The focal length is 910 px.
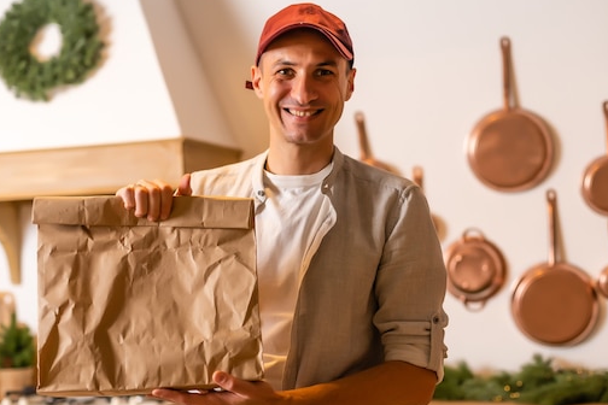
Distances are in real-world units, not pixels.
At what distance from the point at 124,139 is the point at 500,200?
1.14 metres

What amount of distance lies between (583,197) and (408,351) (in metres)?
1.52

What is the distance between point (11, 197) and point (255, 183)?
148 cm

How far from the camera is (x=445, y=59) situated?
2.82m

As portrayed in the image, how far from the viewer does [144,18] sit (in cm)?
270

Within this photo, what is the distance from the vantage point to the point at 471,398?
2.64 m

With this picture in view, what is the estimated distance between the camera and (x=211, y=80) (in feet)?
9.86

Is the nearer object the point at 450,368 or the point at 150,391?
the point at 150,391

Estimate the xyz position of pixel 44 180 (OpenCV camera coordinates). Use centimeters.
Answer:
(-77, -7, 268)

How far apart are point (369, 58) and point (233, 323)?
1.76 metres

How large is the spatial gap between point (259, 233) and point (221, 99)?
1622 mm

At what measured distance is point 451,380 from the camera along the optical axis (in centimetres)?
268

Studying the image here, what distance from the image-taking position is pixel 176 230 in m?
1.29

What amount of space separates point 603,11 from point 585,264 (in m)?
0.76

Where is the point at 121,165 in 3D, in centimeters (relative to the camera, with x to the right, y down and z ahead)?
(-52, -11, 261)

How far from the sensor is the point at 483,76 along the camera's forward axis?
2789 mm

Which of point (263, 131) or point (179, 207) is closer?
point (179, 207)

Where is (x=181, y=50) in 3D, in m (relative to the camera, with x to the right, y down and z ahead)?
(-0.39, -0.48, 2.88)

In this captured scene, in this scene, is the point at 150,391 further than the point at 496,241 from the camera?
No

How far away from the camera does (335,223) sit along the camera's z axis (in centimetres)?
142

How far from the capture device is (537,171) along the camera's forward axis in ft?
9.01
